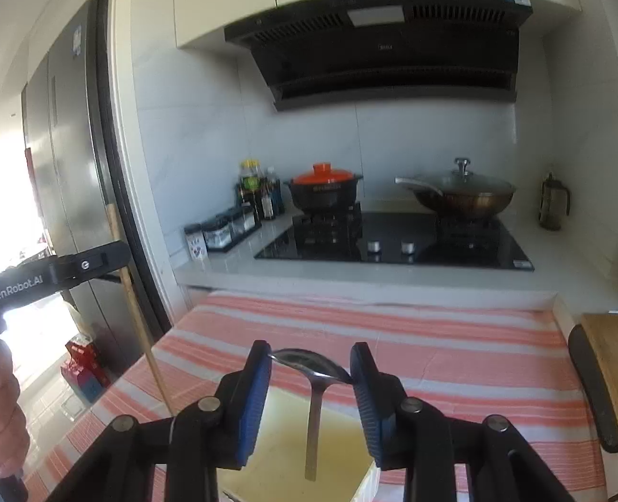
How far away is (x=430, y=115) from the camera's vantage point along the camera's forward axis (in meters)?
0.928

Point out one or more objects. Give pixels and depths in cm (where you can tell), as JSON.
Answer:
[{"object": "cream box", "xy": [343, 480]}, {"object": "lidded wok", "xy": [462, 194], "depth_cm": 63.5}, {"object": "metal spoon", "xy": [314, 365]}, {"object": "striped cloth", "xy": [458, 370], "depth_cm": 41.2}, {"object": "red lid", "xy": [322, 177], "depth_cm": 85.1}, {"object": "black hob", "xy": [391, 241], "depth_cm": 80.4}]

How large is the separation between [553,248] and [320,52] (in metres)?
0.945

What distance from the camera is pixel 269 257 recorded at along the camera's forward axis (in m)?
0.816

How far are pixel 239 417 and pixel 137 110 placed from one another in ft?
2.870

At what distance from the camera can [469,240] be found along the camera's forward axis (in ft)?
2.358

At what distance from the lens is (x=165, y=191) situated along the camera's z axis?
31.49 inches

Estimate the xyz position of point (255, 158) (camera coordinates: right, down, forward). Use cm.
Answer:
(-23.5, -41.1, 123.4)

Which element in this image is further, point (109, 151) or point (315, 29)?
point (315, 29)

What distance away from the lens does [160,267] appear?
0.789 metres

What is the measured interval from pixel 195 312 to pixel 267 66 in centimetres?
83.7

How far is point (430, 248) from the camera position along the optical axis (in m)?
0.737

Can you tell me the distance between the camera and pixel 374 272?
2.175 feet

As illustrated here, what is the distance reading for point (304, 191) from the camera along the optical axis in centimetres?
85.7

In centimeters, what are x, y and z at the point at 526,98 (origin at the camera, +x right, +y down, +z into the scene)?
(79.3, -57.9, 74.8)

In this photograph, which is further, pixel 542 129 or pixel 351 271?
pixel 542 129

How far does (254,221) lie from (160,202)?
397 mm

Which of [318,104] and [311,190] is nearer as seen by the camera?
[311,190]
